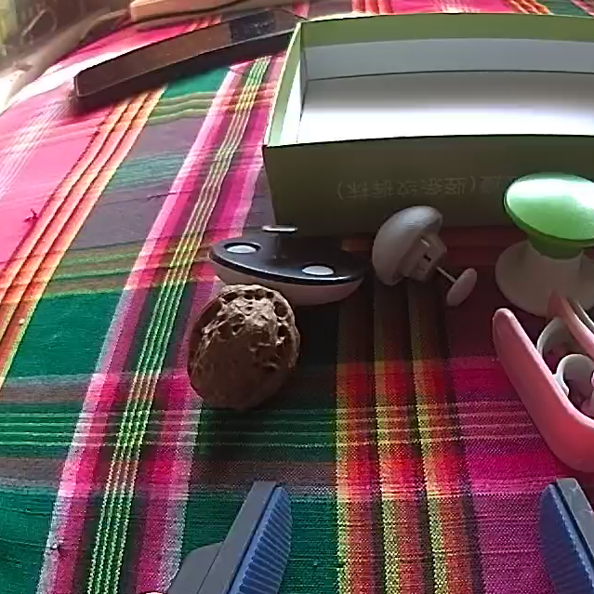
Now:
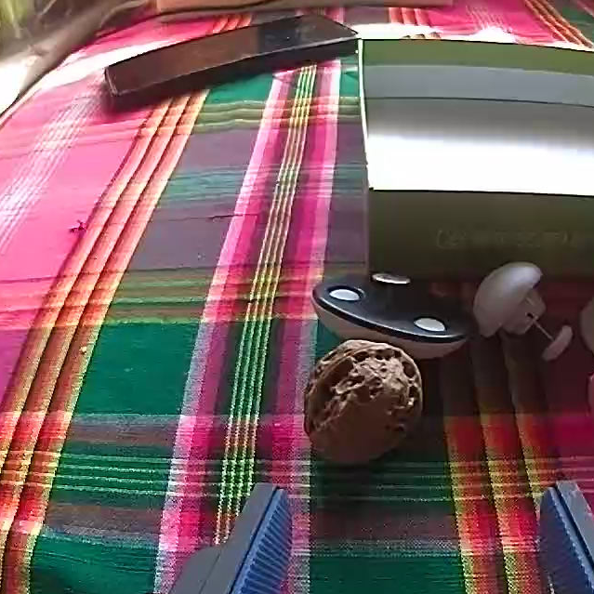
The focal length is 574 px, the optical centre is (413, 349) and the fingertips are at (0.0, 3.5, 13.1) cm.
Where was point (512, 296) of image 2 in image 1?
[403, 237]
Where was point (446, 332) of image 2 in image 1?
[333, 275]
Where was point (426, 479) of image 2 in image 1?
[311, 425]
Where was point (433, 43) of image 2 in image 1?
[371, 20]
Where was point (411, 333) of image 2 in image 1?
[293, 277]
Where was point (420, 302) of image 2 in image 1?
[320, 253]
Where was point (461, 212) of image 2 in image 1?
[363, 163]
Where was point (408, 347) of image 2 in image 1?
[287, 289]
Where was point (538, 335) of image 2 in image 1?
[441, 279]
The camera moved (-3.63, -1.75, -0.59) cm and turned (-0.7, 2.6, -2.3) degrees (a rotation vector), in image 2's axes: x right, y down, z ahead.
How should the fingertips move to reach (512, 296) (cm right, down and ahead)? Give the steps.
Same point in image 1: (403, 237)
Lens distortion: small
With the camera's turn undone = (403, 237) rotated by (0.7, -2.6, 2.3) degrees = (382, 229)
Shift in x = 382 − 512 = -130 px
Pixels from centre = 382 − 413 = -31 px
Depth = (focal length × move right − pixels from centre × move ahead) / shift = (574 × (-3.63) − (-31) × (-0.59)) / (-130) = (-2083.62 − 18.29) / (-130) = -2101.91 / (-130) = 16.2 cm
Right of the camera = (x − centre x) × depth / focal length = (512 − 413) × 16.2 / 574 = 2.8 cm
Down from the camera = (y − centre y) × depth / focal length = (296 − 349) × 16.2 / 574 = -1.5 cm
From the fingertips = (right, down, depth) − fingertips = (2.8, -1.5, 16.2) − (0.0, 3.5, 13.1) = (2.8, -5.0, 3.1) cm
If I closed now, would that point be between the fingertips? no
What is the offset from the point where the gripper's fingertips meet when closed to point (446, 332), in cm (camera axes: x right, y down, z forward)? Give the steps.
Same point in image 1: (333, 275)
Lens distortion: small
With the camera's turn undone = (333, 275) rotated by (0.7, -2.6, 2.3) degrees = (309, 264)
Shift in x = 309 − 446 = -137 px
Pixels from centre = 309 − 413 = -104 px
Depth = (focal length × move right − pixels from centre × move ahead) / shift = (574 × (-3.63) − (-104) × (-0.59)) / (-137) = (-2083.62 − 61.36) / (-137) = -2144.98 / (-137) = 15.7 cm
Right of the camera = (x − centre x) × depth / focal length = (446 − 413) × 15.7 / 574 = 0.9 cm
Down from the camera = (y − centre y) × depth / focal length = (332 − 349) × 15.7 / 574 = -0.5 cm
From the fingertips = (right, down, depth) − fingertips = (0.9, -0.5, 15.7) − (0.0, 3.5, 13.1) = (0.9, -4.0, 2.6) cm
If I closed now, would that point be between the fingertips? no
